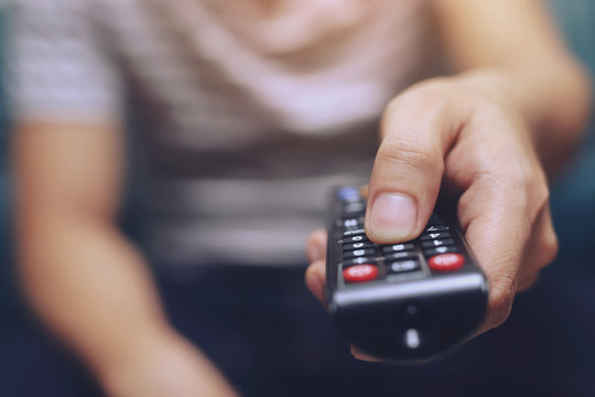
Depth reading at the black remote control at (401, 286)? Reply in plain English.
Somewhere near 0.262 m.
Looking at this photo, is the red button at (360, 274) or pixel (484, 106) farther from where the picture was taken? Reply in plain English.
Pixel (484, 106) lies farther out.
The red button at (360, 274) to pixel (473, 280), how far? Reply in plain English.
They're about 0.037 m apart.
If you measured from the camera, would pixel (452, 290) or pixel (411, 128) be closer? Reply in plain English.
Going with pixel (452, 290).
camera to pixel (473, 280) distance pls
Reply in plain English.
Estimated at 0.259 m.
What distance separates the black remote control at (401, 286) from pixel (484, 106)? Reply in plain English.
approx 0.093 m
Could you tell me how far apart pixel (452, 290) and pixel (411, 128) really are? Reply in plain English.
About 0.067 m.
